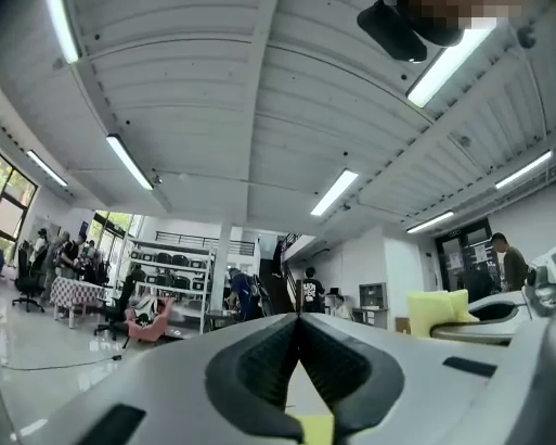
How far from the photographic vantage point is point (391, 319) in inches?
104.22

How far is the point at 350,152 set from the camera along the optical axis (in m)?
1.980

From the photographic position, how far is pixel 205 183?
2841 millimetres

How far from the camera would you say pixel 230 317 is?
2.470 m

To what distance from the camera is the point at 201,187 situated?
293.9 cm

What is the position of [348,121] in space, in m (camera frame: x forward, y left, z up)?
(1.575, -0.756, 1.149)

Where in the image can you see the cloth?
[435,312]

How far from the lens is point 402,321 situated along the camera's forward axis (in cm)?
248.7

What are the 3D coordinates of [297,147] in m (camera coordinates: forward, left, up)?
(2.025, -0.239, 0.983)

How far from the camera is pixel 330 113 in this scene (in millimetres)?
1536

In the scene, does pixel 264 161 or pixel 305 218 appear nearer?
pixel 264 161

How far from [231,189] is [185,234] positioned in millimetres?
5023

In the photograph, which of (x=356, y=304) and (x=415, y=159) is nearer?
(x=415, y=159)

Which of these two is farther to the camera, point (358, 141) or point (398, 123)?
point (358, 141)

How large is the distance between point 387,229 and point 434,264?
2204 millimetres

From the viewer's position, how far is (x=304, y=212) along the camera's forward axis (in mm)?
3669

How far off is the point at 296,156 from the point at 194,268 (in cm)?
265.5

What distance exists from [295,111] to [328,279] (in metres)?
5.173
